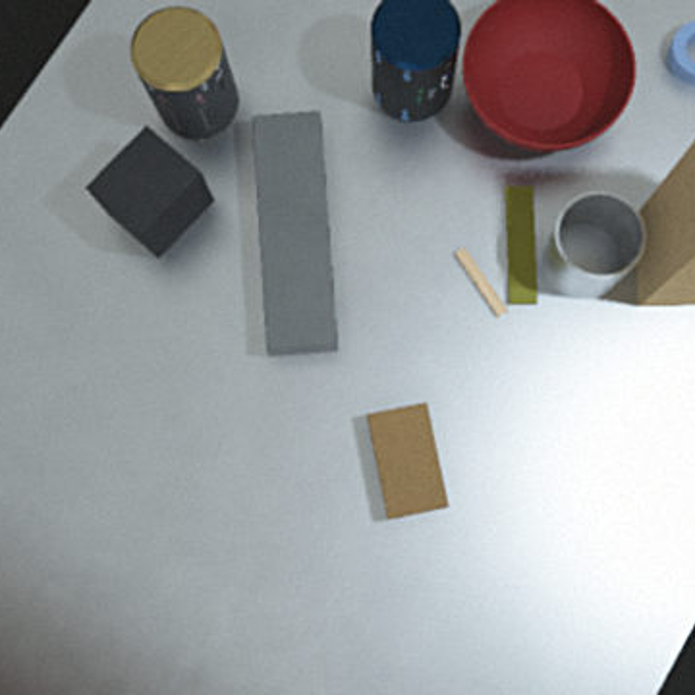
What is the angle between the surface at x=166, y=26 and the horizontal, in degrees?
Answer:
0 degrees
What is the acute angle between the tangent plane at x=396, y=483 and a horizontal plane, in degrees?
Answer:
0 degrees
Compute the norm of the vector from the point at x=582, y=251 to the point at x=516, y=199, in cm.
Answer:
7.4cm
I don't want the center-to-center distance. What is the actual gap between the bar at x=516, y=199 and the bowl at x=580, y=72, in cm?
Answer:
3.4cm
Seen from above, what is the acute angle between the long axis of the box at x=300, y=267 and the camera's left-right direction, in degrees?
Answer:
86 degrees
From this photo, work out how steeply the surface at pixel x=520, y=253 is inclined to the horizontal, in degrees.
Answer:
0 degrees
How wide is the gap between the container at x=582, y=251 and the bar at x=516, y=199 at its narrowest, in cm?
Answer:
0.6cm
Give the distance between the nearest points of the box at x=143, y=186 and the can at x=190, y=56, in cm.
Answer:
2.2cm
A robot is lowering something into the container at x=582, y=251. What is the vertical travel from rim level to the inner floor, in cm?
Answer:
7.3cm
